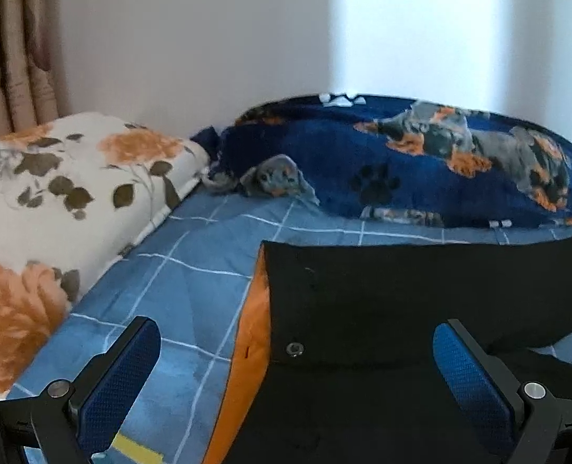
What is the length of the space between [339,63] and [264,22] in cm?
17.4

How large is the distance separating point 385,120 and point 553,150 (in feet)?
1.150

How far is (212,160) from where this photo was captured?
673 mm

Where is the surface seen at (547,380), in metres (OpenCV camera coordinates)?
(0.269, 0.158, 0.226)

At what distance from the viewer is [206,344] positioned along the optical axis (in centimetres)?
31.4

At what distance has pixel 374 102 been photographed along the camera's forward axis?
0.574 meters

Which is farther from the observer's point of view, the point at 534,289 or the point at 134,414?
the point at 534,289

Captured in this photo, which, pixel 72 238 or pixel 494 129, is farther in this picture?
pixel 494 129

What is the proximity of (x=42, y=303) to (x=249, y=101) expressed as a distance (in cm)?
54.6

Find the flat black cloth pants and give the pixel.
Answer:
[347, 405]

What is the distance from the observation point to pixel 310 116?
0.570 meters

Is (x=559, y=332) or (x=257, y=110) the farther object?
(x=257, y=110)

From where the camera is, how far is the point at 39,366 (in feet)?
0.878

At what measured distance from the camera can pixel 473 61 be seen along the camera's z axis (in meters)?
0.501

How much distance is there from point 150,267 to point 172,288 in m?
0.057

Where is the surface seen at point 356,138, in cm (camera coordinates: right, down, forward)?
(11.5, -15.2, 50.5)

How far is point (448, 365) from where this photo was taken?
93 millimetres

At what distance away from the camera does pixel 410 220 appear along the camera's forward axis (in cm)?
48.6
